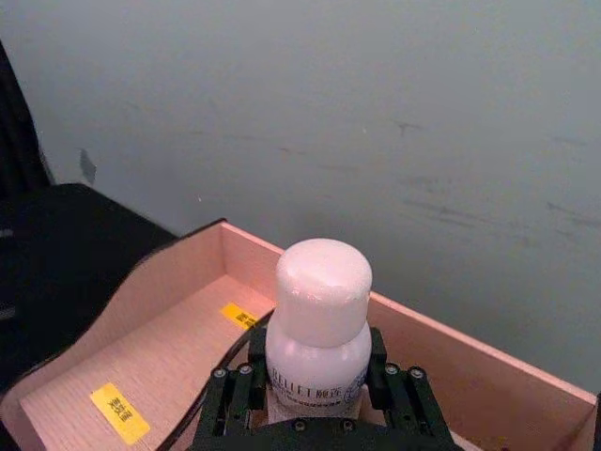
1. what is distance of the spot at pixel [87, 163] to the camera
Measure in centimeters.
approx. 68.7 centimeters
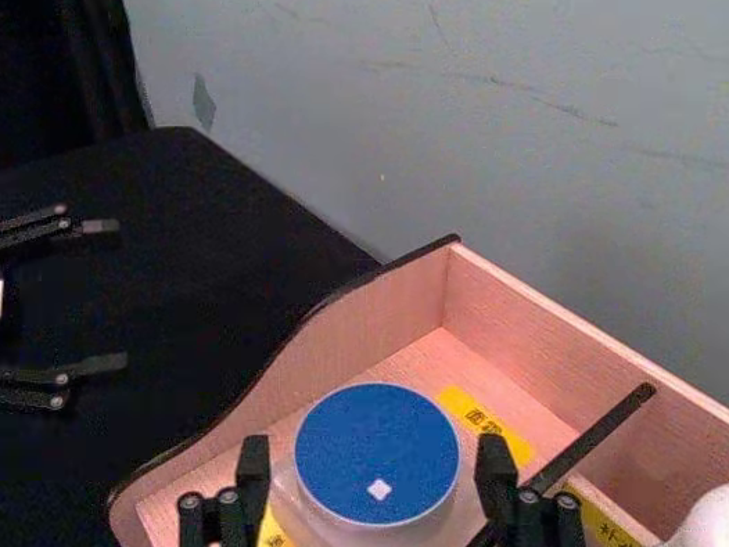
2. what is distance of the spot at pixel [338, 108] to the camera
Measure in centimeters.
approx. 45.3 centimeters
